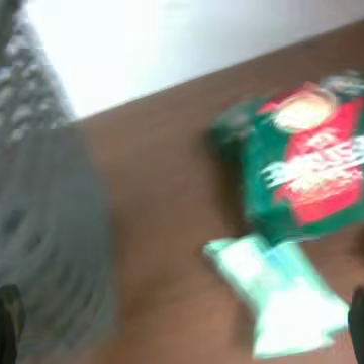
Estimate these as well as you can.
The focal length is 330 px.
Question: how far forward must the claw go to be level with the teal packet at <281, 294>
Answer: 0.128 meters

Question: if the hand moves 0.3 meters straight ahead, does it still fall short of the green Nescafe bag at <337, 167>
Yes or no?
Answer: No

